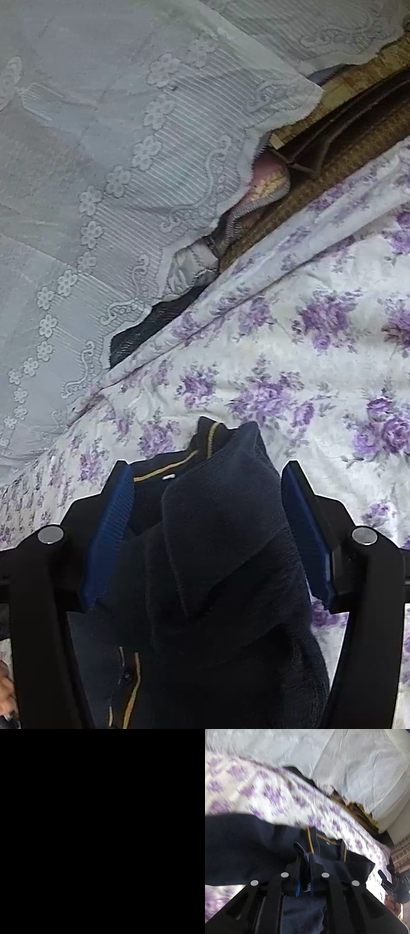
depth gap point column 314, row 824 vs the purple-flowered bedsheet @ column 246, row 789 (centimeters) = 11.7
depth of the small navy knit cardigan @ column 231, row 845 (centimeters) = 11.0
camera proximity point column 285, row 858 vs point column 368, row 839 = point column 285, row 858
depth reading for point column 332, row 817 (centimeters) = 35.6
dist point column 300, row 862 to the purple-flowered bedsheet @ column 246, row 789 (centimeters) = 21.6
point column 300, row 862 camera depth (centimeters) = 9.8
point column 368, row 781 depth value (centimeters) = 41.0
